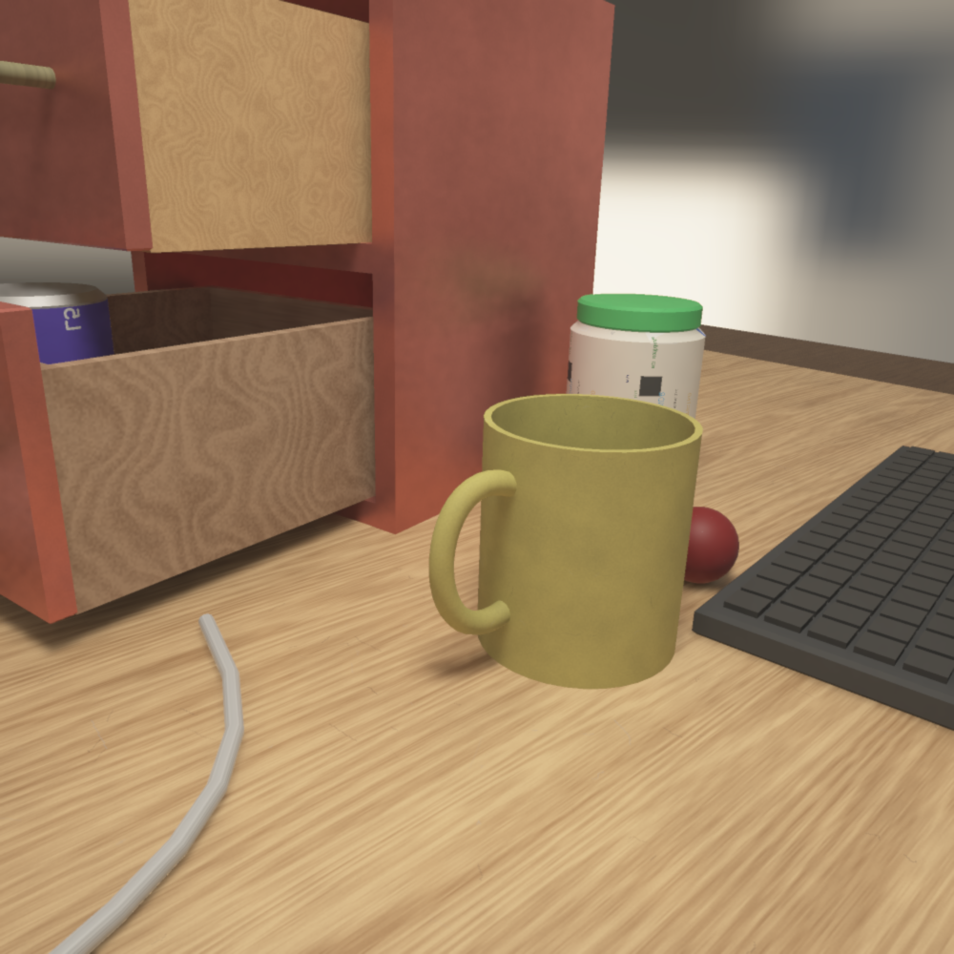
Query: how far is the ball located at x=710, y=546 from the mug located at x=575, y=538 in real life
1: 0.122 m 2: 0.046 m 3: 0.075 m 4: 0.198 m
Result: 1
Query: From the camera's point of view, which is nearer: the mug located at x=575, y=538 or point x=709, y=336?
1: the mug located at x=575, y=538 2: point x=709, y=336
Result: 1
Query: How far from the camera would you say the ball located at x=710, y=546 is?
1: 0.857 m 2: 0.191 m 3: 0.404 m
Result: 3
